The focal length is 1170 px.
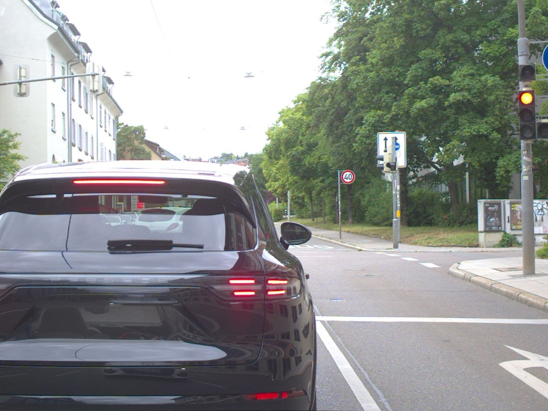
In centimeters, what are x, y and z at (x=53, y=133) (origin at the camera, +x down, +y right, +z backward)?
(-420, -1287, -6818)

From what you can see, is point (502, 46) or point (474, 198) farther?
point (474, 198)

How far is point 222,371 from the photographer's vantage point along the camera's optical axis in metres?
5.50

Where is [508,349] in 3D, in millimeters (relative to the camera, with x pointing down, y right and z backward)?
(1408, 2311, -11604)

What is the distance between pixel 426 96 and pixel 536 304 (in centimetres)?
2624

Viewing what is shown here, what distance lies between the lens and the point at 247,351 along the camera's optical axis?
5.33 meters

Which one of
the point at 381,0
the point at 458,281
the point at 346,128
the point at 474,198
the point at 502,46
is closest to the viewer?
the point at 458,281

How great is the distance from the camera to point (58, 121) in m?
68.2

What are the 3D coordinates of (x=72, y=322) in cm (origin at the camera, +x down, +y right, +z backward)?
(53, -91, -531)

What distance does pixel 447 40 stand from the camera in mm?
42388

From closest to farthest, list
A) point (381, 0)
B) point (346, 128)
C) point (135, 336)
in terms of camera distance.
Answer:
1. point (135, 336)
2. point (381, 0)
3. point (346, 128)

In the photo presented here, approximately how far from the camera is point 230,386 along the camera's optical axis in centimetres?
532

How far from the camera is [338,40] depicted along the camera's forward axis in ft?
199

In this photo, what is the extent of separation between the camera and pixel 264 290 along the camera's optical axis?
213 inches

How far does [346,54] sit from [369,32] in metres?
1.43

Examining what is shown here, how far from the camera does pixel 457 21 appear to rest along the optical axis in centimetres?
4256

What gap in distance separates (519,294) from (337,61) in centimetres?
3691

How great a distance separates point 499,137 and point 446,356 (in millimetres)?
30064

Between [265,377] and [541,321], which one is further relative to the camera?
[541,321]

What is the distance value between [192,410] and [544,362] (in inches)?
244

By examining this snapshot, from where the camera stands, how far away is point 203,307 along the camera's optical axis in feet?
17.6

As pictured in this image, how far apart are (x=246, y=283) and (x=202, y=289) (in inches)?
8.8
